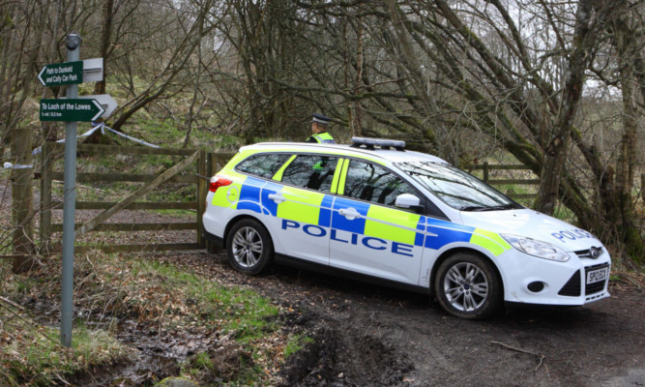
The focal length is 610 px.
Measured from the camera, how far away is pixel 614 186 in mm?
10273

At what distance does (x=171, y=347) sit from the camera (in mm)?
5246

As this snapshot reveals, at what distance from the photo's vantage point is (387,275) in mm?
6602

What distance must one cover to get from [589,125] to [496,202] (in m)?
4.55

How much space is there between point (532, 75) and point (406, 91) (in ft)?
11.5

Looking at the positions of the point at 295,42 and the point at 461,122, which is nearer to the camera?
the point at 461,122

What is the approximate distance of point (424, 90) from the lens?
9.91 m

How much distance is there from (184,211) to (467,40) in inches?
262

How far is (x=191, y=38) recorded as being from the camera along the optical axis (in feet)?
44.7

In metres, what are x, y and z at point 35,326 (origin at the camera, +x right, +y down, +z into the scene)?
(-2.23, 1.03, 4.71)

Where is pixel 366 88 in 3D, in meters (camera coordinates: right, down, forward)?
(0.87, -2.10, 12.14)

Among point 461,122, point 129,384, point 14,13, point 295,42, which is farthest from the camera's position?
point 295,42

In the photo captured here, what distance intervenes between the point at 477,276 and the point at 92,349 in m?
3.60

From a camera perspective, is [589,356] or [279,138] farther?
[279,138]

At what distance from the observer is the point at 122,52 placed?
14.9m

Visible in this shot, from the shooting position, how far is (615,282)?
333 inches

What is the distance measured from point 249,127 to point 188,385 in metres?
12.1

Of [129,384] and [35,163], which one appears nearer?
[129,384]

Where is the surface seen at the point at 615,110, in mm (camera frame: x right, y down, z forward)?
(4587, -1294, 9508)

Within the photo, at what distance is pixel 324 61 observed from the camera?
1365 cm

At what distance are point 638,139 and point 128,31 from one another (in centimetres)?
1090

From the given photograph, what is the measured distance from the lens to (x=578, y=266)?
18.9 ft

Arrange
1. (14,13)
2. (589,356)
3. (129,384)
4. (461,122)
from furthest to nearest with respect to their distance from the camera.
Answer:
1. (461,122)
2. (14,13)
3. (589,356)
4. (129,384)
